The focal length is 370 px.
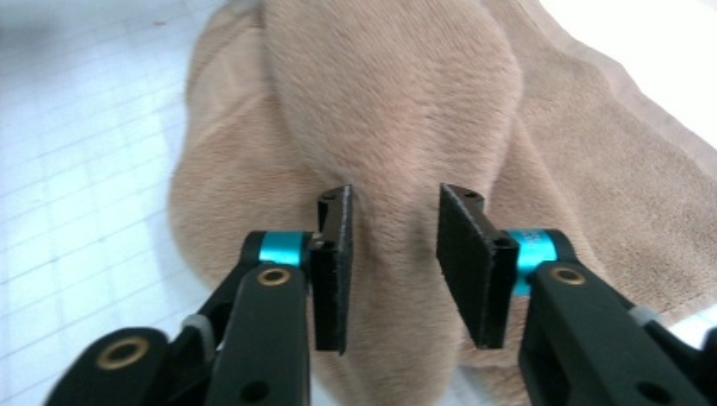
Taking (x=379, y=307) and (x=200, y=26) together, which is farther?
(x=200, y=26)

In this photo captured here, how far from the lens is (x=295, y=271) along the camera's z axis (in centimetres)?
7.1

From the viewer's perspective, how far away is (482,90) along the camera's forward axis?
0.445 ft

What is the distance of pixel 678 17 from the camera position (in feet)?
0.872

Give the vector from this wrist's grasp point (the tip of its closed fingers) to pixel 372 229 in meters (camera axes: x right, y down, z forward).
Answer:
(-0.004, 0.000, 0.012)

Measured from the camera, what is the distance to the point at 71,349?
0.165m

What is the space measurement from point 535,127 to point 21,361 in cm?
28.5

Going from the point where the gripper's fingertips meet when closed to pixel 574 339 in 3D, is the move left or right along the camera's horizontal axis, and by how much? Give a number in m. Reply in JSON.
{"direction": "right", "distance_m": 0.023}

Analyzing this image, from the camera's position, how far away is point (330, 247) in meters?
0.079

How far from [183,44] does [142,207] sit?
14.2 cm

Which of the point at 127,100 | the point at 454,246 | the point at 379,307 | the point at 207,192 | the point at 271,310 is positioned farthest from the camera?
the point at 127,100

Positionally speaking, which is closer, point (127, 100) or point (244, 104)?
point (244, 104)

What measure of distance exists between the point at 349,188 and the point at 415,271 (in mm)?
36

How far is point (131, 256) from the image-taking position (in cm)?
18.7

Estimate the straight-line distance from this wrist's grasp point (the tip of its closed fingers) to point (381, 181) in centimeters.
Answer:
2.0

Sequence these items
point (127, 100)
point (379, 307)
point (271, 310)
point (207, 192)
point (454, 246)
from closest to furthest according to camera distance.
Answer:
point (271, 310) < point (454, 246) < point (379, 307) < point (207, 192) < point (127, 100)

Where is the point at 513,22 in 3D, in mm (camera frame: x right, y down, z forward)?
(111, -128, 258)

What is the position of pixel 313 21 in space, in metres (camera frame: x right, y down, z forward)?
(-0.017, -0.074, 0.147)

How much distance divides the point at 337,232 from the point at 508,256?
0.036 metres

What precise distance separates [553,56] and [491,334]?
0.769 feet

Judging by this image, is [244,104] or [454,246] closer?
[454,246]

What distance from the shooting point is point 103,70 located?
26.4 centimetres

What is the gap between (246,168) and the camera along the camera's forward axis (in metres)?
0.164

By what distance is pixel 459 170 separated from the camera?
13.3 cm

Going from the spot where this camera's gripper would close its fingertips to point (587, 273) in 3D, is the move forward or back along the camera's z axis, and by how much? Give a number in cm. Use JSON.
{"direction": "back", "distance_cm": 4.3}

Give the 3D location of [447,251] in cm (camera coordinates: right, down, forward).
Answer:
(2.5, 1.3, 10.3)

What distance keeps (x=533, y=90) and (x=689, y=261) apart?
12.3 cm
